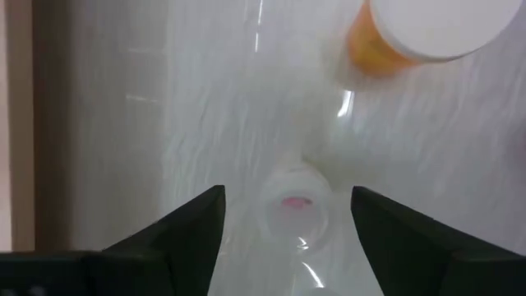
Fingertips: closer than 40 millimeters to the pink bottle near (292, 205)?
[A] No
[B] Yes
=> [A] No
